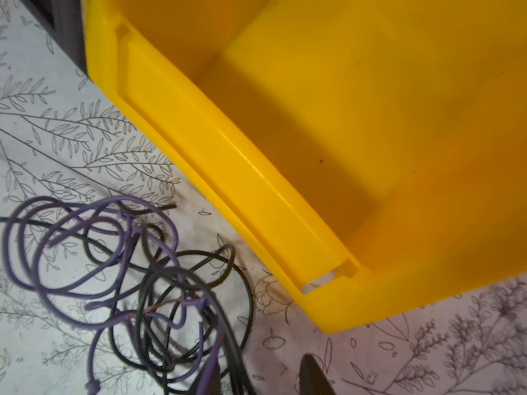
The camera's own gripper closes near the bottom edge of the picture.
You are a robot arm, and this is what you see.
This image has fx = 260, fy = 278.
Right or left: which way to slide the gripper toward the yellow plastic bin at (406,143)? Right
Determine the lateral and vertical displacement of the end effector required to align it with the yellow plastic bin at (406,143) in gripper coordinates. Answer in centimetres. Right by 6.6 cm, up by 6.7 cm
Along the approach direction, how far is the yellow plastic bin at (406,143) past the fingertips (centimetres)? 5.9 cm
